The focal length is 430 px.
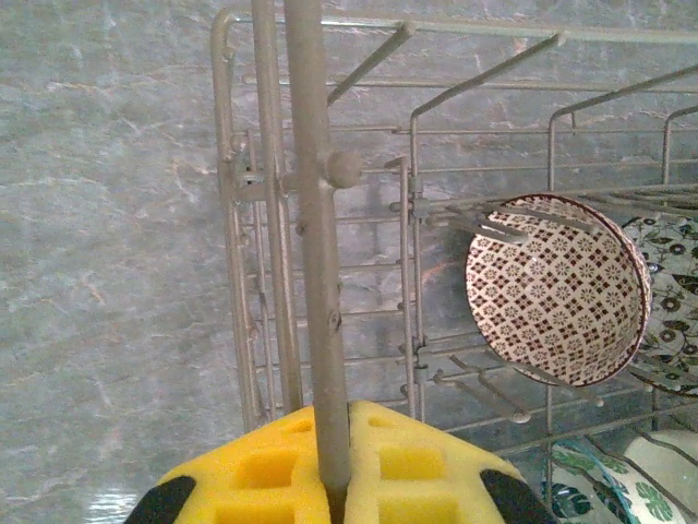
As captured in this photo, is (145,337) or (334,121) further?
(334,121)

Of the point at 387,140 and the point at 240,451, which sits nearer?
the point at 240,451

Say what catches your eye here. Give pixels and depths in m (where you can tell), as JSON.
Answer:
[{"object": "brown-patterned bowl", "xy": [555, 290], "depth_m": 0.282}, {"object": "rack", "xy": [311, 164]}]

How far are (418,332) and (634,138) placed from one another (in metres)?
0.261

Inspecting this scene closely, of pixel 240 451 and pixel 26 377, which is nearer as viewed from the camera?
pixel 240 451

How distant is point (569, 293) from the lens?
0.277 metres

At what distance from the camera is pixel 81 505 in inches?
10.89

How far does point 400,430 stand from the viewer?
0.075 meters

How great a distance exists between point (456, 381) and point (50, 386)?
0.283 m

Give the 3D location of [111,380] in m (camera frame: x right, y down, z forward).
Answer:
(-0.150, 0.076, 0.275)

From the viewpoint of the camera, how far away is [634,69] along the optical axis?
1.207 feet

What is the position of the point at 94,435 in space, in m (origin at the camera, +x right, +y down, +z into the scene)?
(-0.161, 0.111, 0.275)

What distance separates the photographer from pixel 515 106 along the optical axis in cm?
33.9

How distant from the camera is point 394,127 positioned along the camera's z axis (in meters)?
0.313

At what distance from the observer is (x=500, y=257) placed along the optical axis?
0.302 m

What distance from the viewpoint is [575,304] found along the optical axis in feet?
0.905

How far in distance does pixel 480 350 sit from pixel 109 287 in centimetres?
27.3

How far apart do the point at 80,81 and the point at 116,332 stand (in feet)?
0.509
